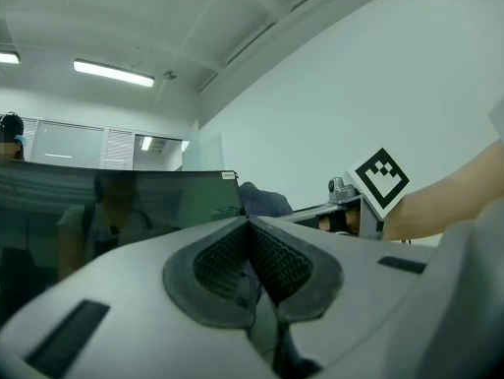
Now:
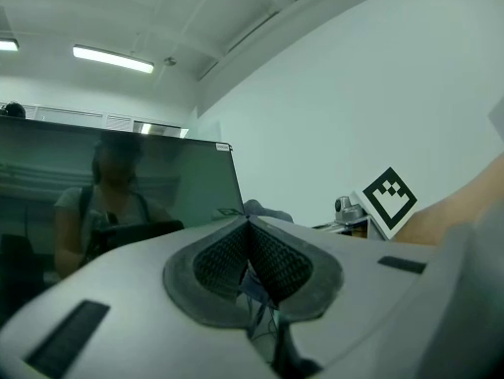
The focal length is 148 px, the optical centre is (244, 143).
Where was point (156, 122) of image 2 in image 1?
[157, 135]
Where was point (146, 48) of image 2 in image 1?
[147, 62]
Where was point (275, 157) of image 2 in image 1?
[278, 168]
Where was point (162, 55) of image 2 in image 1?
[162, 69]
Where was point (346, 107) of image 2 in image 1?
[347, 115]
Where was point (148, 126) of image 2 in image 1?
[150, 139]
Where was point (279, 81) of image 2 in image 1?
[279, 91]
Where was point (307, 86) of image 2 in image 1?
[306, 95]
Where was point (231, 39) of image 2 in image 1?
[229, 52]
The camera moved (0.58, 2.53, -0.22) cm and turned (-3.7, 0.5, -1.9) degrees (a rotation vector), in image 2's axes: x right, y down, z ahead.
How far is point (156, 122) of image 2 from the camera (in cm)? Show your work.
In image 1: (157, 135)
Lens distortion: too large to triangulate
Depth by eye ≈ 247.4 cm
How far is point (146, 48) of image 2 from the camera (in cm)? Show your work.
In image 1: (147, 62)
Lens distortion: too large to triangulate
Depth by eye ≈ 224.1 cm
